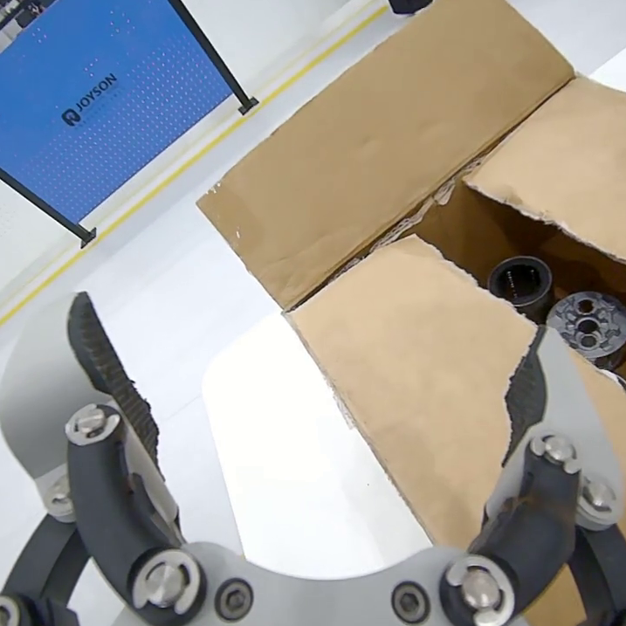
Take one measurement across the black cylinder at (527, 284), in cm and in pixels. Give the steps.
Physical span ≈ 5.2 cm
Endpoints: (496, 265), (552, 299)
Span in pixels = sqrt((552 - 496)^2 + (299 - 265)^2) = 66 px
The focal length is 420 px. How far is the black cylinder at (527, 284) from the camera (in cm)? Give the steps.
Distance from the camera = focal length * physical span / span in pixels = 420 * 5.2 / 66 = 33.1 cm
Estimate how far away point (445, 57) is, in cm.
33.1
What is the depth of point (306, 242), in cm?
33.4
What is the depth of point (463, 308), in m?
0.267
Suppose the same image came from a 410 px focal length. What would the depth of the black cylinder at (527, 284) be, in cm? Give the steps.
Distance from the camera = focal length * physical span / span in pixels = 410 * 5.2 / 66 = 32.3 cm
